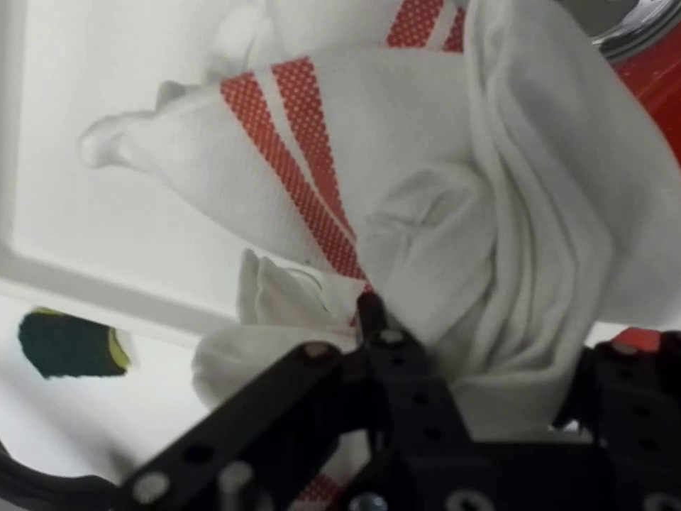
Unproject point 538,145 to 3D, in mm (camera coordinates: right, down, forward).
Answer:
(50, -28, 133)

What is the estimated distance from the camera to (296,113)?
0.483 ft

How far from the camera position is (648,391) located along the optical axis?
0.099 meters

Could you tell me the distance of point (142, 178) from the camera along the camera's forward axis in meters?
0.307

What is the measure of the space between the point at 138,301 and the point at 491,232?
26.8 cm

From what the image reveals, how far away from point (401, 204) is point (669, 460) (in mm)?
82

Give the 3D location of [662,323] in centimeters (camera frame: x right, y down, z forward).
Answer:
(8.9, 1.9, 14.7)

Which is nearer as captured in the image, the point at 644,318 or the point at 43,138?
the point at 644,318

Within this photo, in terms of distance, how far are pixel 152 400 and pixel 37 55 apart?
10.57 inches

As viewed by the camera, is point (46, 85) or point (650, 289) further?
point (46, 85)

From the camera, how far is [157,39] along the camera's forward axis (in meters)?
0.267

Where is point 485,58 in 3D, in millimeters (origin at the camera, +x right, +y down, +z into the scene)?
(38, -51, 136)

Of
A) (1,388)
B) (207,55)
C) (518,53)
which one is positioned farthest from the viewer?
(1,388)

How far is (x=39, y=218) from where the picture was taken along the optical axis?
0.326 m

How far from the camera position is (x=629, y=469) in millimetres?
79

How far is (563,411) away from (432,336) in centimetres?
3.6

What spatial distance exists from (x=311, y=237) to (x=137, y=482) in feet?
0.308

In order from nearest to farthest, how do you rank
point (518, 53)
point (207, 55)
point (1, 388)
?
point (518, 53)
point (207, 55)
point (1, 388)

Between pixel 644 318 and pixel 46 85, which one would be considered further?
pixel 46 85

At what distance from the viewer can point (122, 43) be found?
0.271m

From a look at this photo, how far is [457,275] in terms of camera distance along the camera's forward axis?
0.432 ft

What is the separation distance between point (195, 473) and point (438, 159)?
0.097m

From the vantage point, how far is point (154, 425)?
43.6 centimetres
